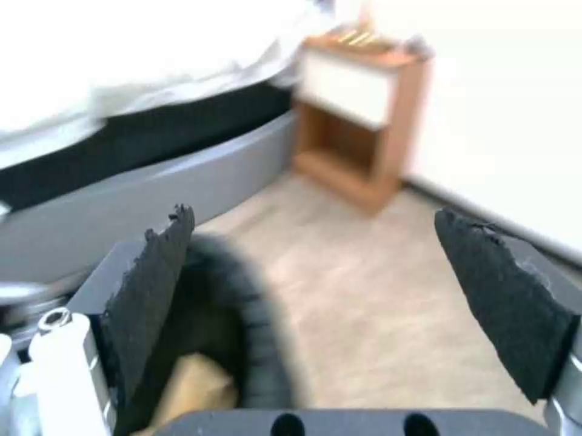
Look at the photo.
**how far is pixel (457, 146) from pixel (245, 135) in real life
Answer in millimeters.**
814 mm

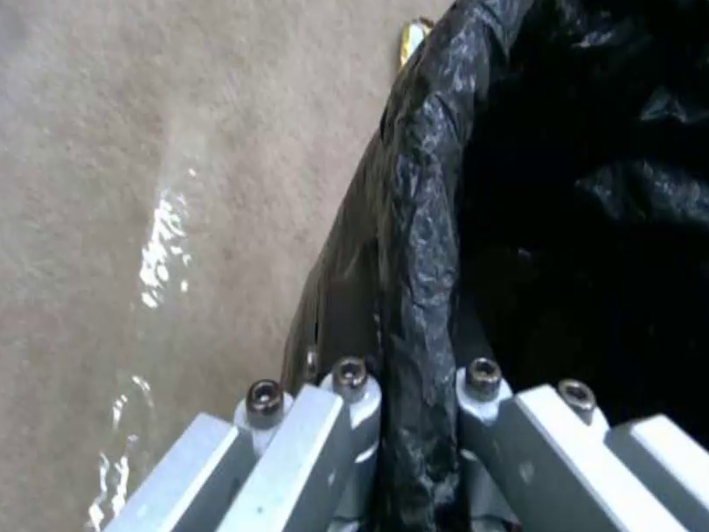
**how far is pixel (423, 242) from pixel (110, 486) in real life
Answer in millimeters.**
323 mm

